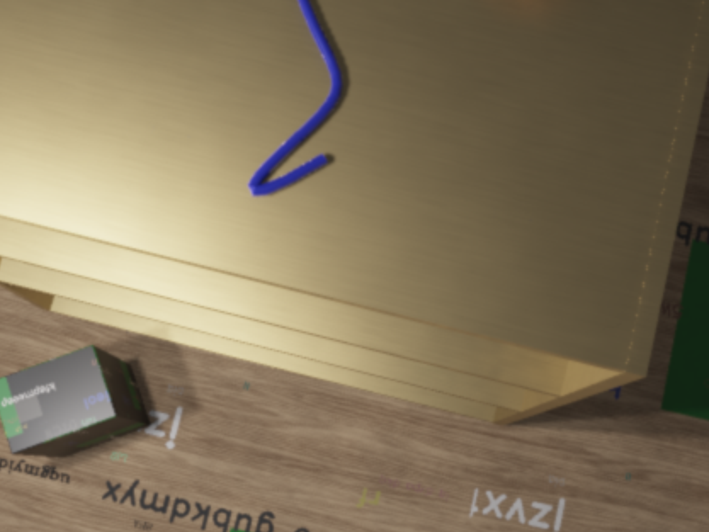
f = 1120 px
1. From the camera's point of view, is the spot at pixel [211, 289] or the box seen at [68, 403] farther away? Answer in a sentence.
Of the box seen at [68, 403] and the spot at pixel [211, 289], the one farther from the camera is the box seen at [68, 403].
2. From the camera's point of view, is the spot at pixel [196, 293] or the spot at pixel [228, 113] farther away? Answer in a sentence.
Of the spot at pixel [228, 113] and the spot at pixel [196, 293], the one farther from the camera is the spot at pixel [196, 293].
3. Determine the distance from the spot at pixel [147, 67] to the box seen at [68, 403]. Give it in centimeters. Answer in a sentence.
The 3D distance between the spot at pixel [147, 67] and the box seen at [68, 403] comes to 42 cm.
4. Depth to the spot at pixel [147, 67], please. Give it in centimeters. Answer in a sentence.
From where the picture was taken, the spot at pixel [147, 67] is about 60 cm away.
